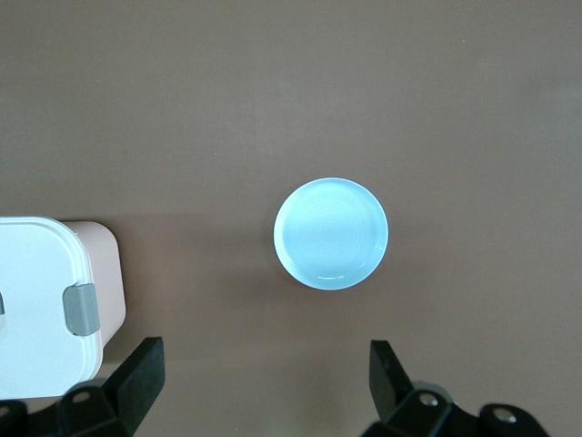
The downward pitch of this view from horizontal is 82°.
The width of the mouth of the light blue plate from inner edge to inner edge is 17 centimeters.
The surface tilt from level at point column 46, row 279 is 2°.
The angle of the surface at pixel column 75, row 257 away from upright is 62°.
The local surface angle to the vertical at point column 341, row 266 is 85°.
